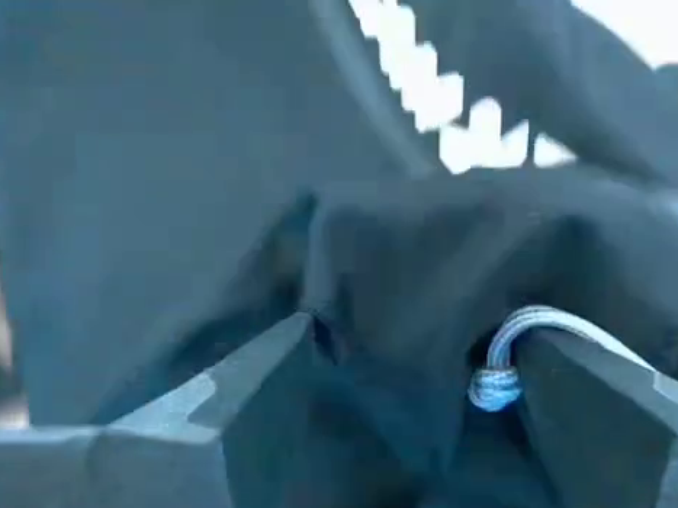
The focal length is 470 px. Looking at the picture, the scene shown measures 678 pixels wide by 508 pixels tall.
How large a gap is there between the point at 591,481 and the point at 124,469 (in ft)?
0.237

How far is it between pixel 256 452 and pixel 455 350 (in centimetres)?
5.8

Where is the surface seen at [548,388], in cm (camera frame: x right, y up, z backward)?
(4.0, -2.6, -8.8)

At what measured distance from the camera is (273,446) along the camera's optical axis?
7.7 centimetres

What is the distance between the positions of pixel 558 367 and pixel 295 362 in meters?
0.048

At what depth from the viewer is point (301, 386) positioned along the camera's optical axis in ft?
0.299

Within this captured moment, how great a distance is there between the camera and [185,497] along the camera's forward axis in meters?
0.048

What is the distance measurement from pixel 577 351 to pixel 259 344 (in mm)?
57

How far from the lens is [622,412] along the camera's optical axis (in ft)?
0.215

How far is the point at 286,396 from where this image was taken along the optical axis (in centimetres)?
8.1

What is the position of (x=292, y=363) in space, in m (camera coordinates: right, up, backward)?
(-0.008, -0.019, -0.084)

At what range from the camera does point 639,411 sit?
6.2 cm

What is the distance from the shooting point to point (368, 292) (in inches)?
4.71

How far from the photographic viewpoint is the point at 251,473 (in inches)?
2.62

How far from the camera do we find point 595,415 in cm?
7.2

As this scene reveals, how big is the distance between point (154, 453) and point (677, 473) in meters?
0.061

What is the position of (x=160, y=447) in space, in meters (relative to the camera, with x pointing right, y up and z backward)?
(-0.016, -0.018, -0.045)
